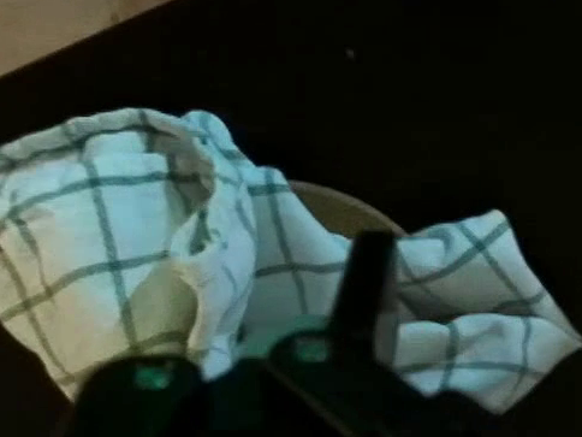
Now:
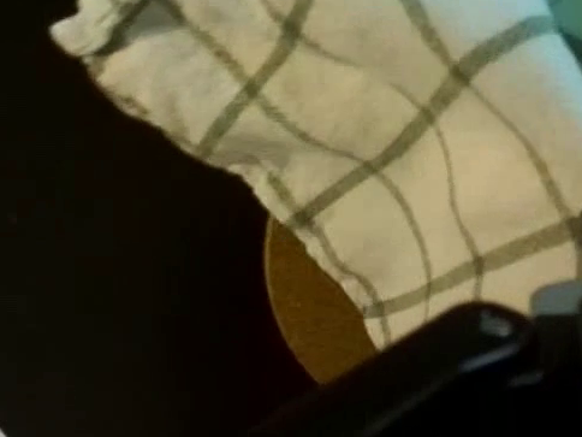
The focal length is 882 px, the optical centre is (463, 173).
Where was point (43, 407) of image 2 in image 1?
out of view
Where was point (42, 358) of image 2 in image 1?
out of view
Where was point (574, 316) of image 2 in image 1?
on the gripper
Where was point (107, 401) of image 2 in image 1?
out of view
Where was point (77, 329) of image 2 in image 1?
out of view
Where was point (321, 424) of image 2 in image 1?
on the gripper
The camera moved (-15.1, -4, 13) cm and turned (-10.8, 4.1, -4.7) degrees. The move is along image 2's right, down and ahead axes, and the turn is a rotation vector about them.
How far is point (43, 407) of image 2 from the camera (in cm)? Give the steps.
Same point in image 1: out of view, so can't triangulate
Depth ≈ 35.1 cm
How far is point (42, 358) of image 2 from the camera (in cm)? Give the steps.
Same point in image 1: out of view, so can't triangulate
Depth ≈ 33.8 cm
